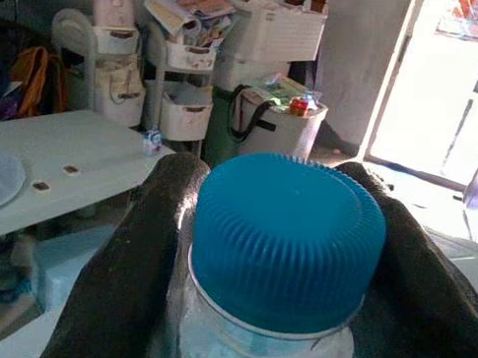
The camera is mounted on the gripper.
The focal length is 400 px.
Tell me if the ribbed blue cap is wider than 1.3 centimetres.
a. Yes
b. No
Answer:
a
